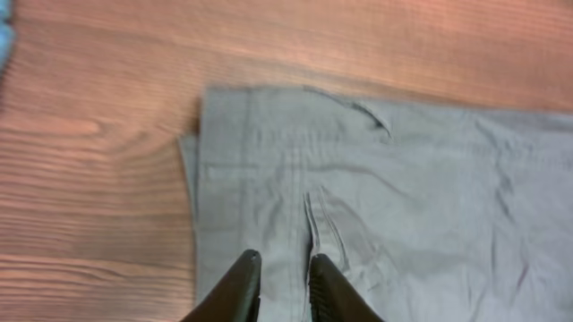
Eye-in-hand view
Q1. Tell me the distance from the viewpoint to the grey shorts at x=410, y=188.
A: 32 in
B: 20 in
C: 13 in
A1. C

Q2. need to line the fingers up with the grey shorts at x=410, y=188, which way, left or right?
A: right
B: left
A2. A

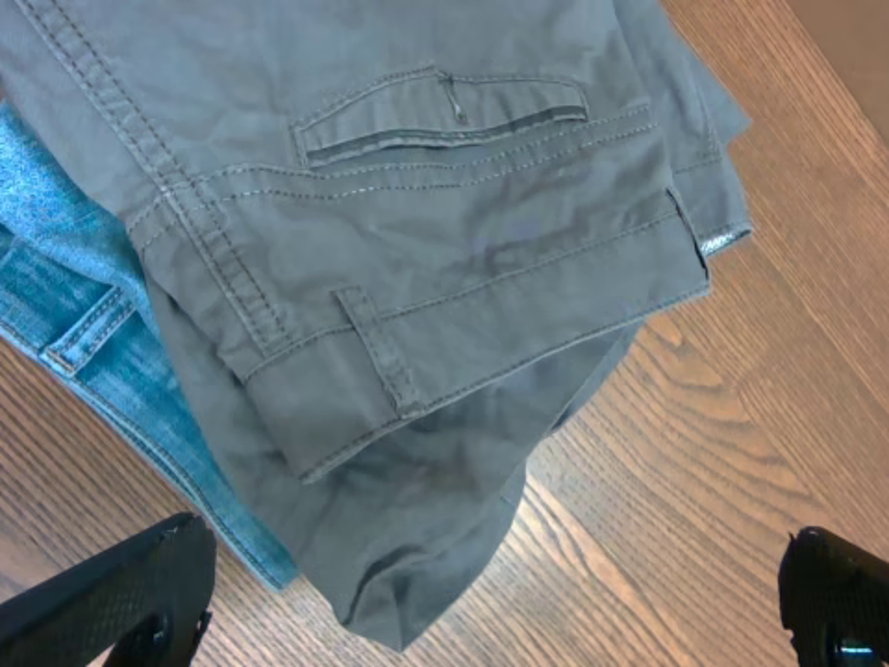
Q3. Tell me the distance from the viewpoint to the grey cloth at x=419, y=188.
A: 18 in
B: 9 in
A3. B

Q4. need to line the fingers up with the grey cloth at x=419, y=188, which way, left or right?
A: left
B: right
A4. A

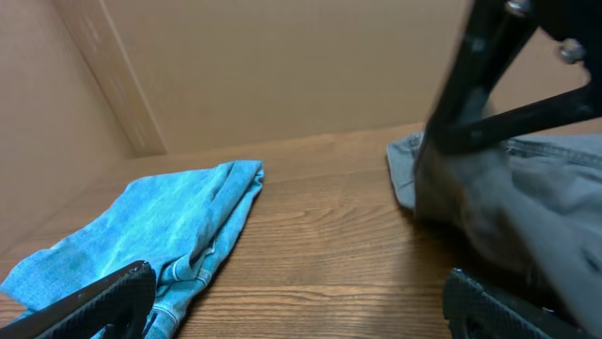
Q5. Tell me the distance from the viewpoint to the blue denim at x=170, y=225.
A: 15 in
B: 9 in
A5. A

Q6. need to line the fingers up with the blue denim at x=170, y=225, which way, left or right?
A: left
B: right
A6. A

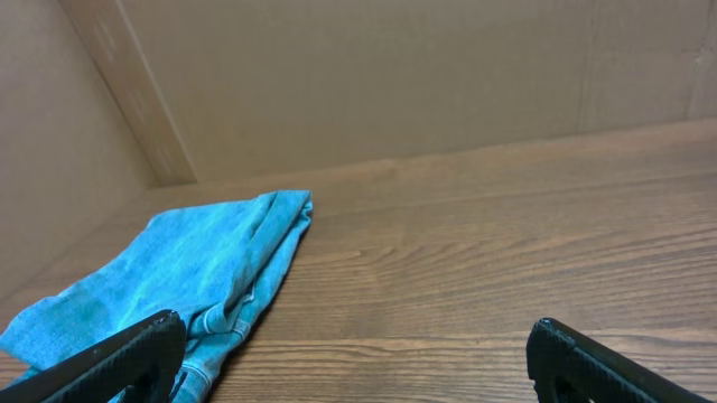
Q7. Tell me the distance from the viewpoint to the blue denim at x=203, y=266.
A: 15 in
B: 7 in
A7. A

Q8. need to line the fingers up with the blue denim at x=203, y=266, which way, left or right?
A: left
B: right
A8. A

